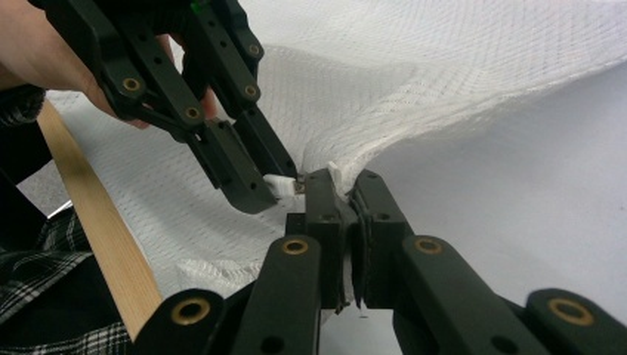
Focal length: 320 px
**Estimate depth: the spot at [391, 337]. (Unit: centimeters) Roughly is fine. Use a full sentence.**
The range from the camera to the spot at [391, 337] is 14 centimeters.

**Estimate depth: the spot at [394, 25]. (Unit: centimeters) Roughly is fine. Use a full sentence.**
From where the picture was taken, the spot at [394, 25] is about 27 centimeters away.

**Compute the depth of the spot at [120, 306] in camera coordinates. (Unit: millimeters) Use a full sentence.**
The spot at [120, 306] sits 198 millimeters from the camera.

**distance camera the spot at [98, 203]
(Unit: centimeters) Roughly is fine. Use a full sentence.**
The depth of the spot at [98, 203] is 25 centimeters.

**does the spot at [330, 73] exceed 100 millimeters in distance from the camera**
Yes

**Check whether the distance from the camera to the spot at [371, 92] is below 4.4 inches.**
No

